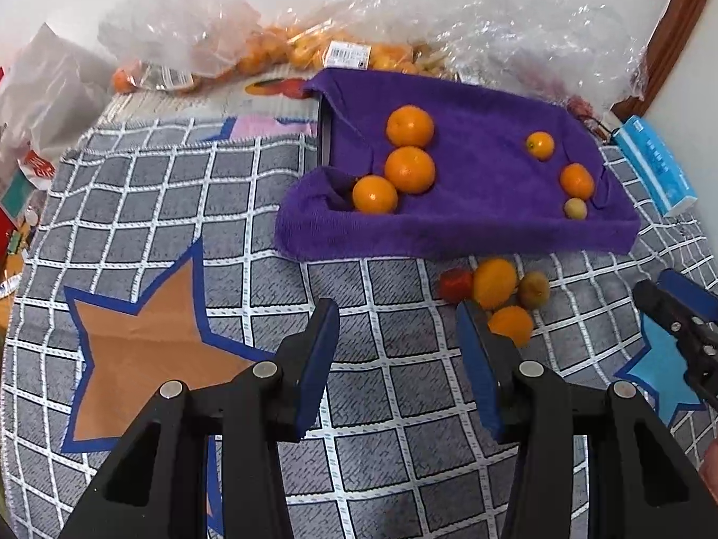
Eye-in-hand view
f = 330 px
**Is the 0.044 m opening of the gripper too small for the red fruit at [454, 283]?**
no

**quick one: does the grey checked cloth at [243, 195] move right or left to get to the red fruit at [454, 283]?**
right

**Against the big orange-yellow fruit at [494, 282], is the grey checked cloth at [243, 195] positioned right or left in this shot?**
left

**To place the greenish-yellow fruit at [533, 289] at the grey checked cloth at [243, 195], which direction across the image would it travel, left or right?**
left

